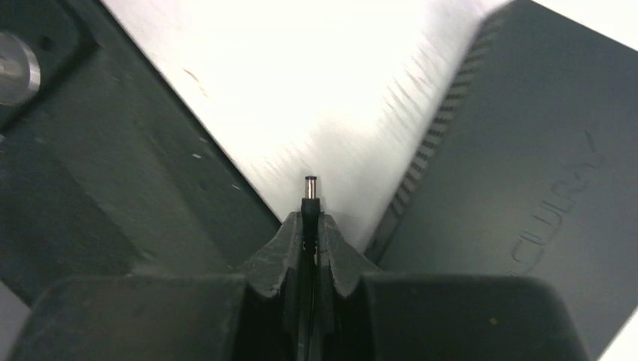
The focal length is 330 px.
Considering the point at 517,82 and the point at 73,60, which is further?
the point at 73,60

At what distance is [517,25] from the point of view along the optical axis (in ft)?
0.350

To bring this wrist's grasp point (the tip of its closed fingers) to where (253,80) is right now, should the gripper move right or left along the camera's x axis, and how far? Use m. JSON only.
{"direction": "left", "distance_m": 0.024}

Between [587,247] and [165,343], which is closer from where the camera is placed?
[165,343]

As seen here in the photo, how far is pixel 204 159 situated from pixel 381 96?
0.083 m

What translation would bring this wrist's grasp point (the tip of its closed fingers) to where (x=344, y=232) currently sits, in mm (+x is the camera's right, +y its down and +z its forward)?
(16, 6, 3)

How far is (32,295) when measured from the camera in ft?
0.543

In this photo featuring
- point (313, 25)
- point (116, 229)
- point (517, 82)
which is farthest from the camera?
point (116, 229)

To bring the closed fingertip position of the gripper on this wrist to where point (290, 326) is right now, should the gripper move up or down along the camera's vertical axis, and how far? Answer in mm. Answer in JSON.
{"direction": "down", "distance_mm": 18}

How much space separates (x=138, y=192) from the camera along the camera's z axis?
0.499ft

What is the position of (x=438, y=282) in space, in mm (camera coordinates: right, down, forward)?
(12, 11, 33)

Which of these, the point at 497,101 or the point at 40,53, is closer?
the point at 497,101

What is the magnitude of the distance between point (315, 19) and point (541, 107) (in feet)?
0.297

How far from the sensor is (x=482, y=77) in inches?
4.36

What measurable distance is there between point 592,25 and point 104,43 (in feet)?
0.659

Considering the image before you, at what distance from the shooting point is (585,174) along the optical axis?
11.5cm

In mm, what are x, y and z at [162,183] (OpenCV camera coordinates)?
(-72, 2, 151)

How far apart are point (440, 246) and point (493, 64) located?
6.7 cm

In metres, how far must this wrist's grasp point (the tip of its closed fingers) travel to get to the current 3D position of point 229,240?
0.040

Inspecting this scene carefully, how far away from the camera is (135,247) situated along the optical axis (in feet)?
0.517

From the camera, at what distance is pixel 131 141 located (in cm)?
14.7

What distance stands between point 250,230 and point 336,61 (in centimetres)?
8.5

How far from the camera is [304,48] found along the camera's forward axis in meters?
0.136

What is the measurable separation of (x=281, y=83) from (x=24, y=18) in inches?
4.35

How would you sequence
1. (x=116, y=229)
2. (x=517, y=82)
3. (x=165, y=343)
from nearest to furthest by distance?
(x=165, y=343)
(x=517, y=82)
(x=116, y=229)

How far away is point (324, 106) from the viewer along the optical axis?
14.0 centimetres

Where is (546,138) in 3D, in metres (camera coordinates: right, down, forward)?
(0.081, -0.015, 0.114)
